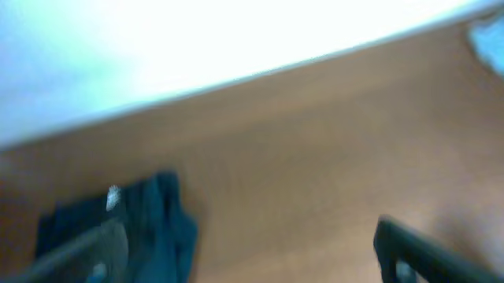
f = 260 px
lateral gap from the jaws to the cloth at column 161, row 230: 6 inches to the left
forward reach from the gripper tips to the cloth at column 161, row 230: 10 inches
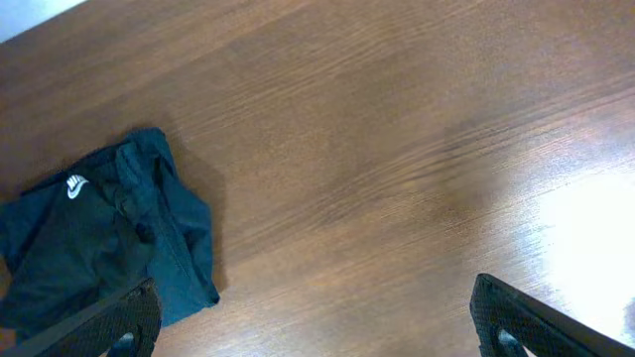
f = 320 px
lateral gap from the jaws to the cloth at column 109, row 237: 10 inches to the left
forward reach from the gripper tips to the cloth at column 109, row 237: 10 inches
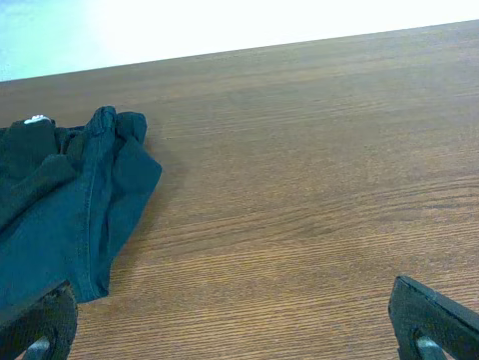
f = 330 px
lateral gap from the jaws to the cloth at column 33, row 189: 6 inches to the left
forward reach from the gripper tips to the cloth at column 33, row 189: 6 inches
